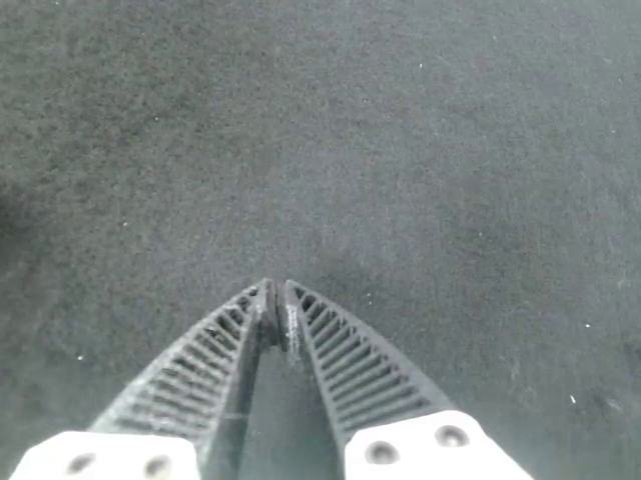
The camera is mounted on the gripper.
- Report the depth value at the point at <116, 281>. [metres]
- About 0.159 metres from the camera.
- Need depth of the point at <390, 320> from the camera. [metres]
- It's roughly 0.174 metres from the lens.
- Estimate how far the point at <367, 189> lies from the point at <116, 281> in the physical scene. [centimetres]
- ~10.2 centimetres
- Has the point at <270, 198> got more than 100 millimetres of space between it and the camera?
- Yes
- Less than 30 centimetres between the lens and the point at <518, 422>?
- Yes
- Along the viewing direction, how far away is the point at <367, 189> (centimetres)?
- The camera is 19.1 centimetres from the point at <367, 189>.
